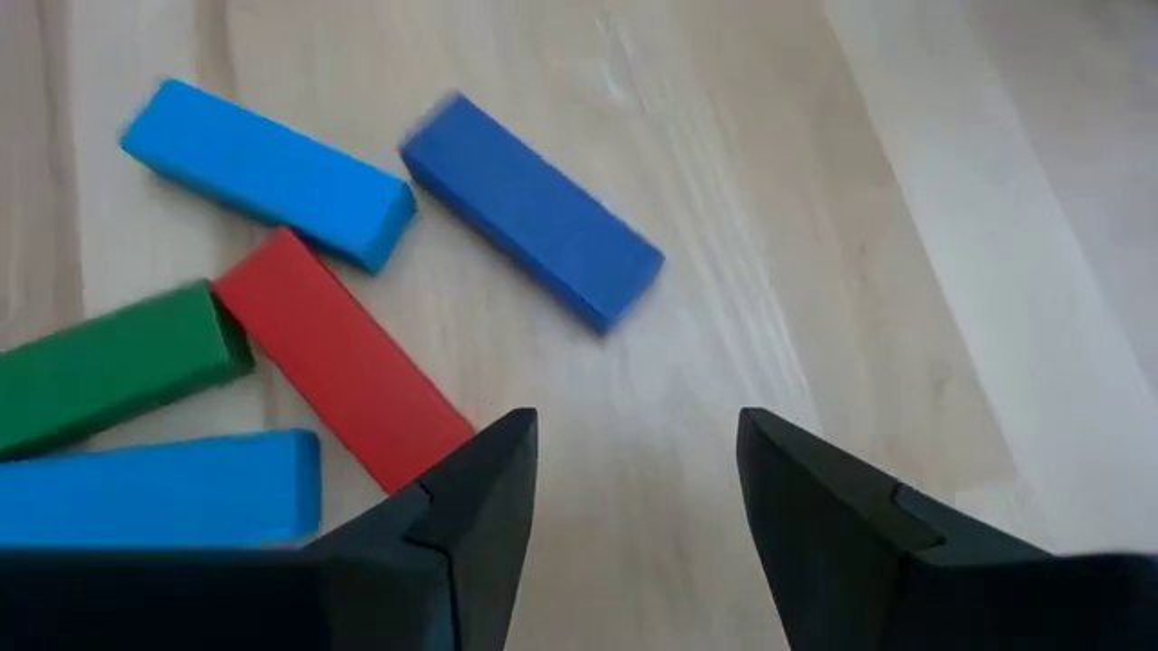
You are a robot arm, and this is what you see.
Q1. Would light from a torch held at the red bar at pixel [335, 364] have to travel left or right across the picture to reach the green bar at pixel [109, 369]?
A1. Left

Q2. If the box drawn around the dark blue bar at pixel [529, 210] is expanded until it covers the red bar at pixel [335, 364] too, which vertical edge of the box stays where it was, the right or left one?
A2. Right

Q3. A pointer held at the green bar at pixel [109, 369] should indicate the dark blue bar at pixel [529, 210]. Which way in the image does it aim horizontally, left or right?
A3. Right

